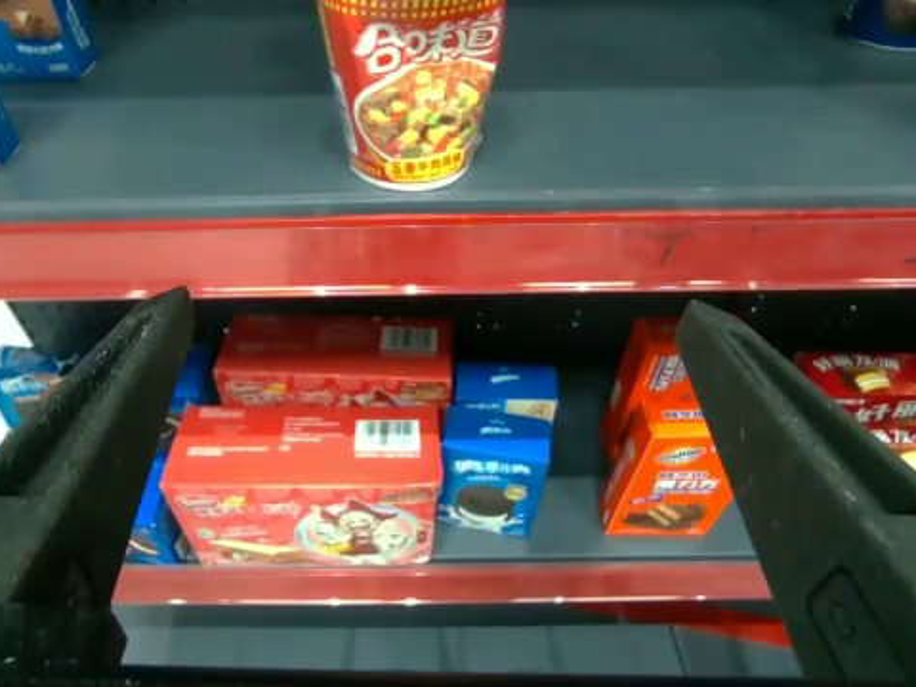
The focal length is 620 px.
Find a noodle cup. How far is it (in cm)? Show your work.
Location: (415, 86)
Opposite edges: (338, 95), (487, 95)
Apparent size = 487 - 338 = 149 px
Real size ≈ 7.2 cm
Depth = focal length · real size / apparent size = 620 · 7.2 / 149 = 30.0 cm
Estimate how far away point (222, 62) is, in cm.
45.0
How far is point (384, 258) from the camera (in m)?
0.320
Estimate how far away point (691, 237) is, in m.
0.316
